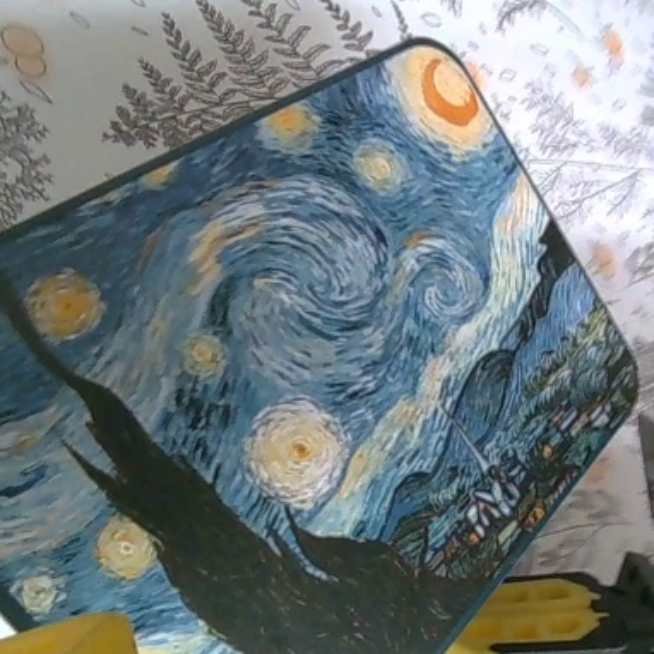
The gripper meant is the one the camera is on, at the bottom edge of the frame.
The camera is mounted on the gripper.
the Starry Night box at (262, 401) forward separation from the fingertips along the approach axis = 62 millimeters
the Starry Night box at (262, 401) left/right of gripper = left
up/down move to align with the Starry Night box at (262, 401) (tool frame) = up 6 millimeters
